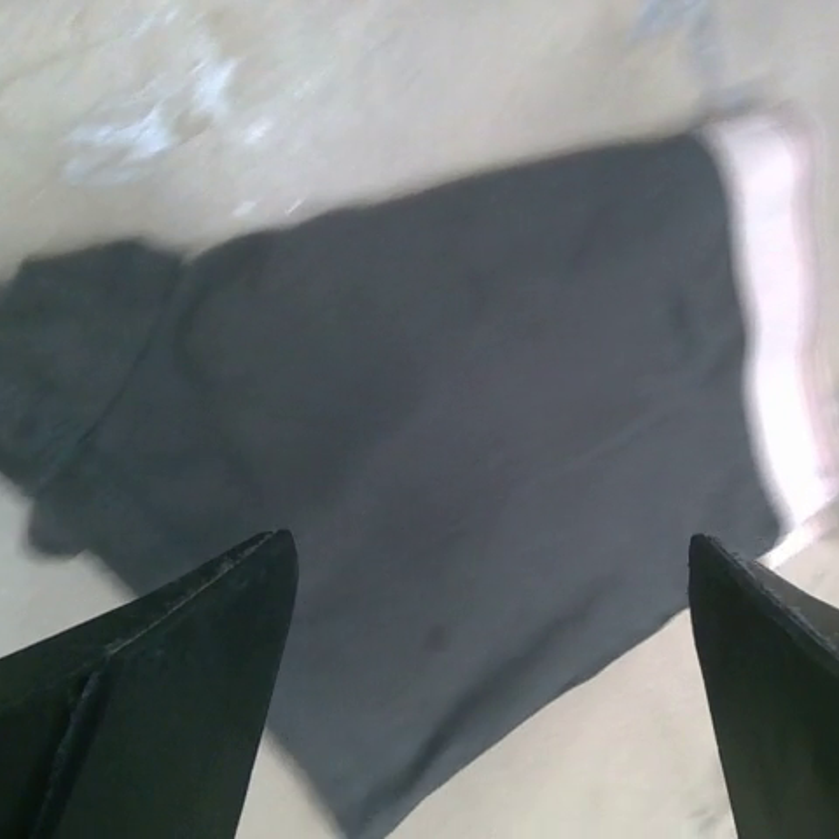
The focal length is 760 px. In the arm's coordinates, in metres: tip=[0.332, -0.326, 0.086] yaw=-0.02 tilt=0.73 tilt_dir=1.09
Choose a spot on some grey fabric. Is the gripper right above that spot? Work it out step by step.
Grey fabric: pixel (422, 380)
Spot straight below the gripper: (400, 457)
Gap right in the picture ~ 0.008 m
Gap up in the picture ~ 0.022 m
Picture right, in the arm's axes = (cos(yaw), sin(yaw)) = (cos(-0.02), sin(-0.02)) = (1.000, -0.020)
Picture up, in the arm's axes = (-sin(yaw), cos(yaw)) = (0.020, 1.000)
Move = gap right * picture right + gap up * picture up = 0.008 * (1.000, -0.020) + 0.022 * (0.020, 1.000) = (0.008, 0.022) m
Goal = tip + move = (0.332, -0.326) + (0.008, 0.022) = (0.340, -0.304) m
Length of the move = sqrt(0.008**2 + 0.022**2) = 0.023 m
Lined up (within 0.02 m)? 0.023 >= 0.02, so no
